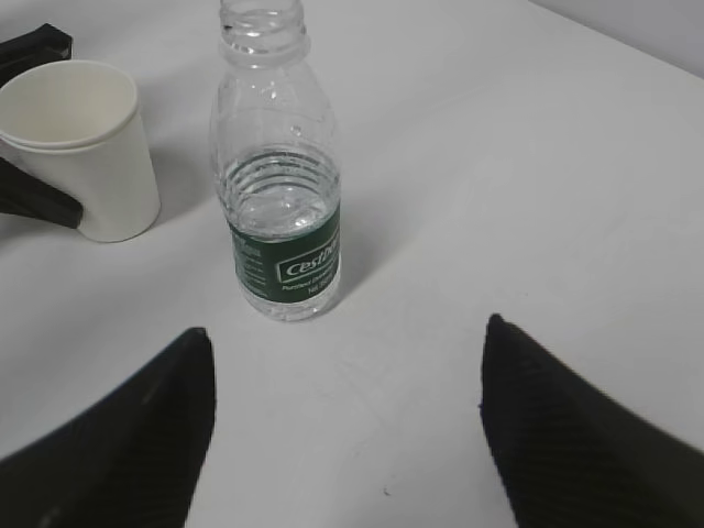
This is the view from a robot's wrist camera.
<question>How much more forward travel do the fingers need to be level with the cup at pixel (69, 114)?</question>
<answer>0.216 metres</answer>
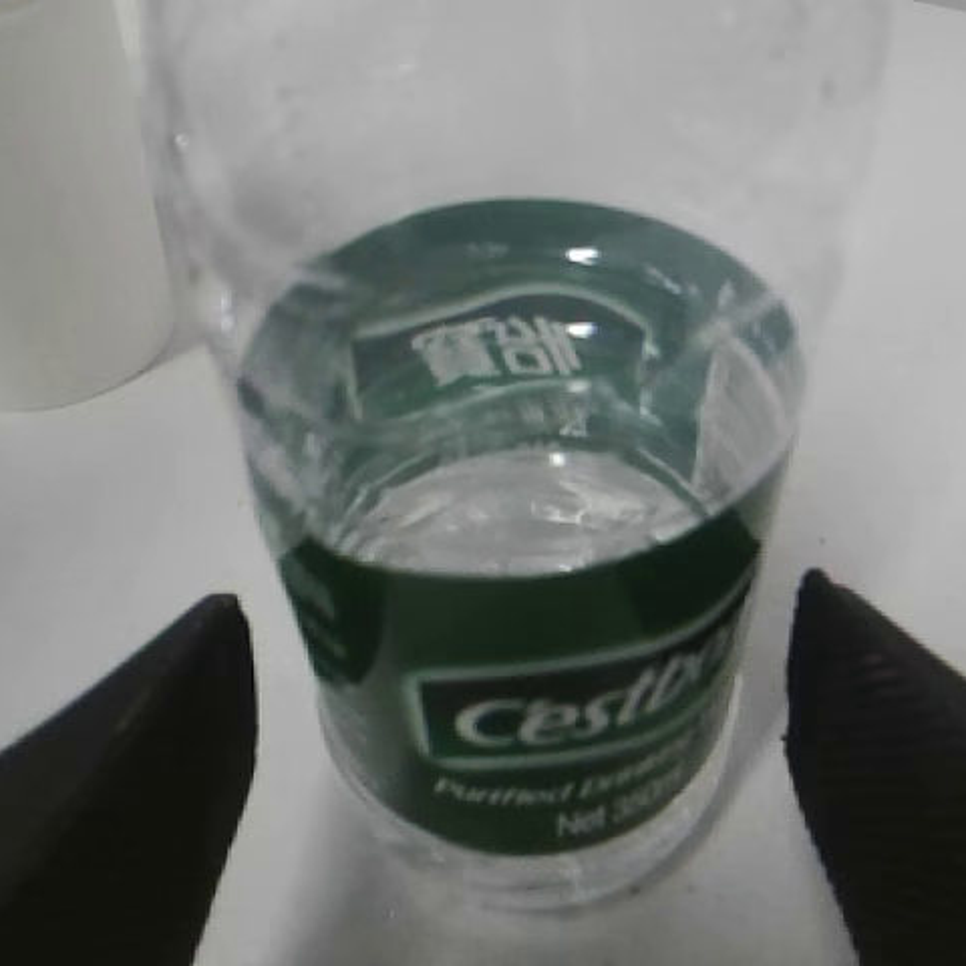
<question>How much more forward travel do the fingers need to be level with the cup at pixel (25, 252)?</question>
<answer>0.091 metres</answer>
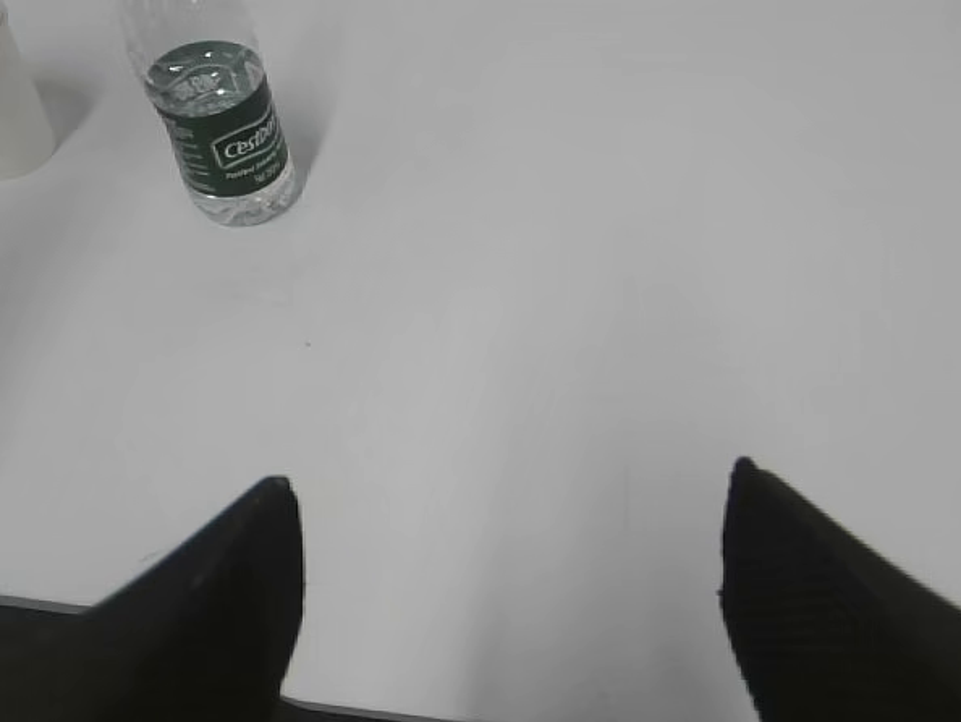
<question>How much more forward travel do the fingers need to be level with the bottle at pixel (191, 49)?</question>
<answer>0.299 metres</answer>
